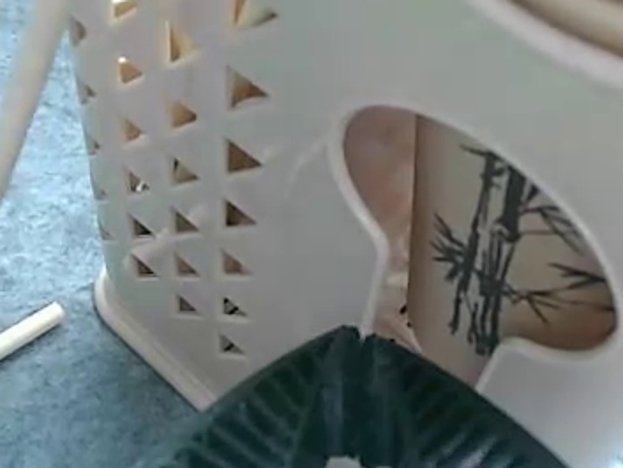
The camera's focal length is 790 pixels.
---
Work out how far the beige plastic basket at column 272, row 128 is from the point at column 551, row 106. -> 2.2 inches
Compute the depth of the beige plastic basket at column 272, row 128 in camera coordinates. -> 5.1 inches
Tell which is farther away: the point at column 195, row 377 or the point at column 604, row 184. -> the point at column 195, row 377
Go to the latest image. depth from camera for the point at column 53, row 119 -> 11.2 inches
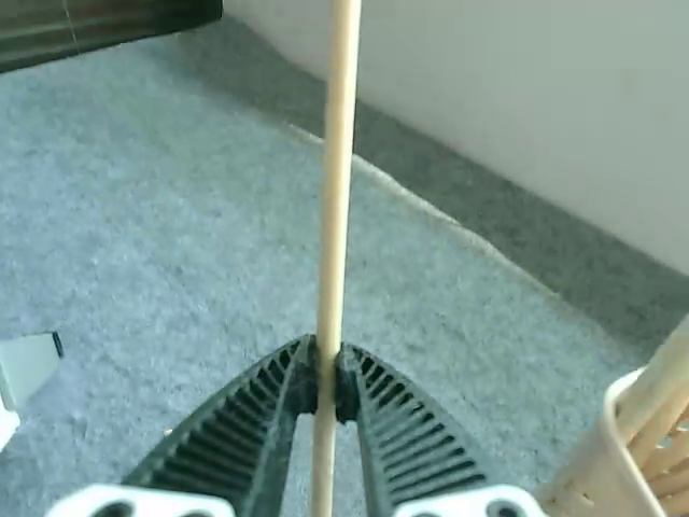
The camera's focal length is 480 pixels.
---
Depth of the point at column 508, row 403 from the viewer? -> 12.0 inches
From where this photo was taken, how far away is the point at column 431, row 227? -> 16.3 inches
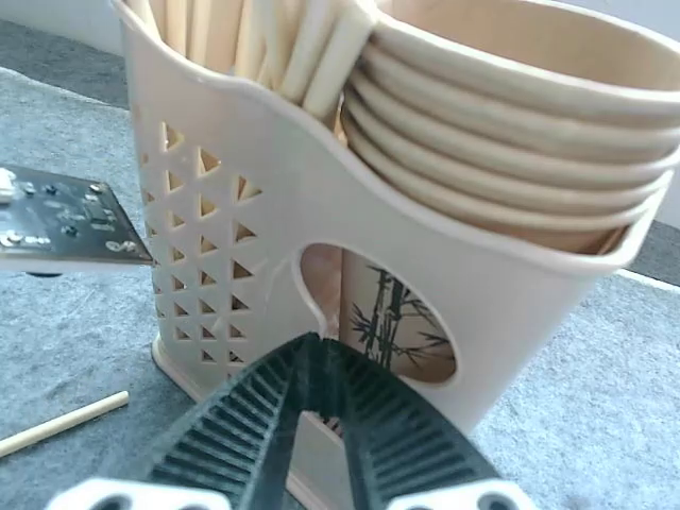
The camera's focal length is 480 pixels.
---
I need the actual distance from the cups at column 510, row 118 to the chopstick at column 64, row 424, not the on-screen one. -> 8.1 inches
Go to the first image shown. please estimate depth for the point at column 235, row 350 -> 7.7 inches
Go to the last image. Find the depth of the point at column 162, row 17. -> 5.5 inches
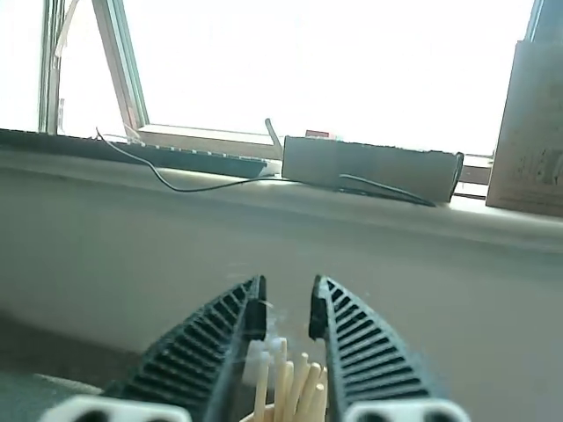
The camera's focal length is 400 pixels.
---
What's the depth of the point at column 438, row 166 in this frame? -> 15.1 inches
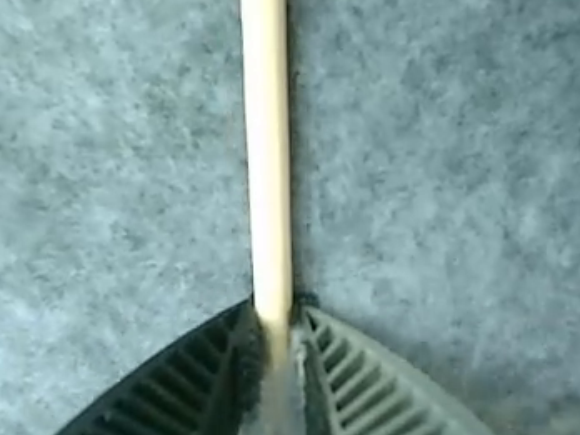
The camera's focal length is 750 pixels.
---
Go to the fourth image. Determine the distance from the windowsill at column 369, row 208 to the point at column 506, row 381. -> 9.0 inches
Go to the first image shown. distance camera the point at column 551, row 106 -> 3.4 inches
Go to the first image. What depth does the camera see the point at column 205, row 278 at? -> 7.1 inches
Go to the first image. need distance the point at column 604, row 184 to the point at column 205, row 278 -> 4.4 inches
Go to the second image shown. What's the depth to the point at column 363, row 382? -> 4.3 inches
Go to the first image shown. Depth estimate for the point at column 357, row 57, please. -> 4.2 inches
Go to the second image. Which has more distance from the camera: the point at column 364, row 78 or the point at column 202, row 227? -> the point at column 364, row 78
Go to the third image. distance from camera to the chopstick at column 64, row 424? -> 7.7 inches
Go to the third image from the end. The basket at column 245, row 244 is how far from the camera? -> 5.4 inches
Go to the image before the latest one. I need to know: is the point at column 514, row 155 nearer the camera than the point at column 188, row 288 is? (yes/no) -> yes
